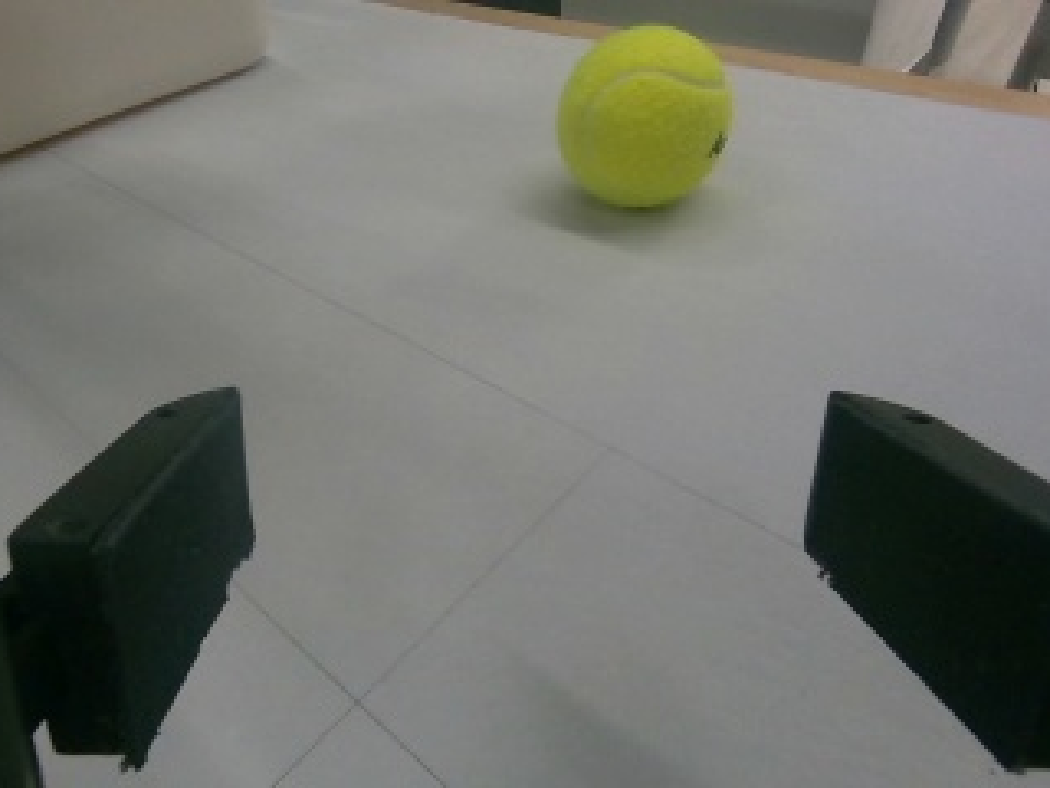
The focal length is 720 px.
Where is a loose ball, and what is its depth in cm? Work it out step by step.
Position in the image: (644, 113)
Opposite edges: (568, 79), (717, 154)
Span in pixels = √((717 - 568)² + (154 - 79)²) = 167 px
Real span ≈ 6.2 cm
Distance = focal length · real span / span in pixels = 720 · 6.2 / 167 = 26.7 cm
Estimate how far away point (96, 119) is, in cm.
39.8
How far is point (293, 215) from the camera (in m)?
0.309
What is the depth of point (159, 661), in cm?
7.3
